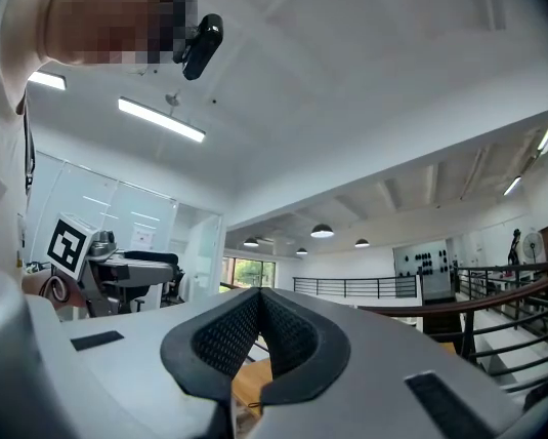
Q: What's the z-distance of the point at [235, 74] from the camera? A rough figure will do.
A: I'd say 164 cm.
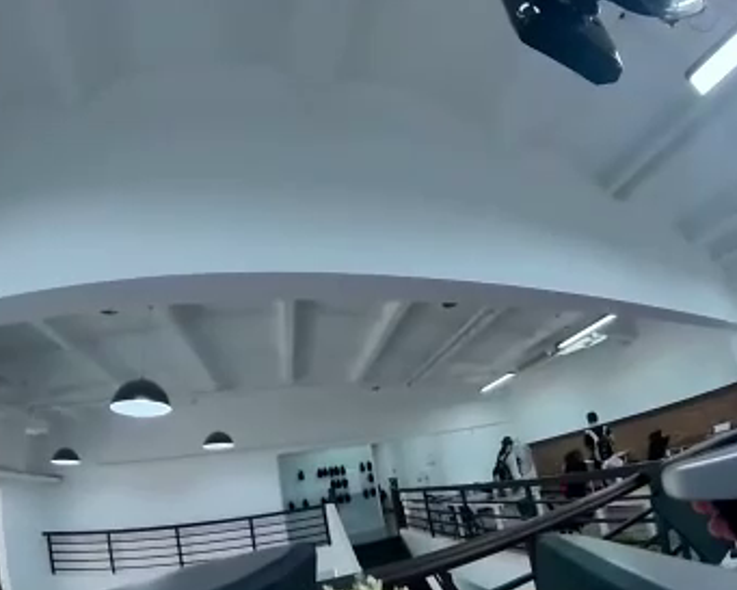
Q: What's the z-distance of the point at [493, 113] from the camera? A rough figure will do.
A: I'd say 240 cm.
